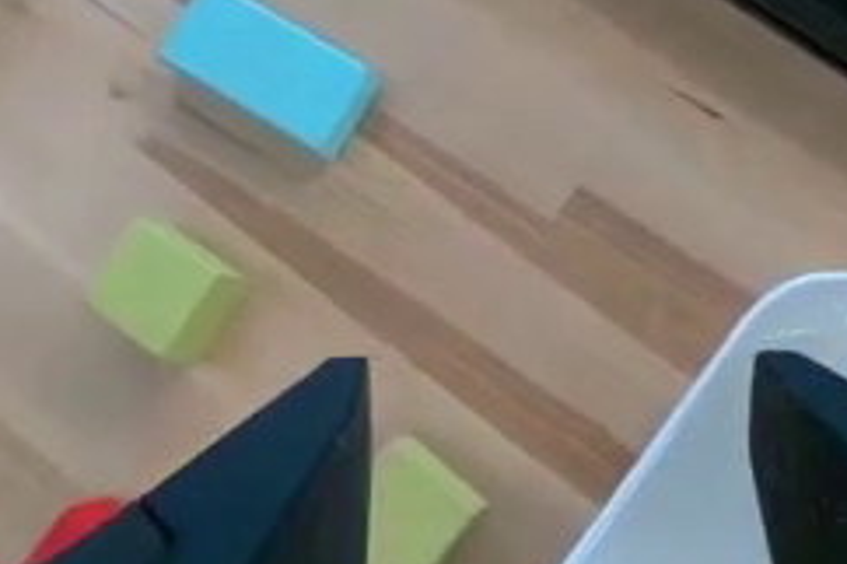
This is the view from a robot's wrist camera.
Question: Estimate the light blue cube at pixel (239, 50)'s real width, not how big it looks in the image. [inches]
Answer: About 1.2 inches.

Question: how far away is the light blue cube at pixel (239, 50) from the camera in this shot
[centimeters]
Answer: About 34.6 centimeters.

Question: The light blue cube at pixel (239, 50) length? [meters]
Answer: About 0.066 meters.

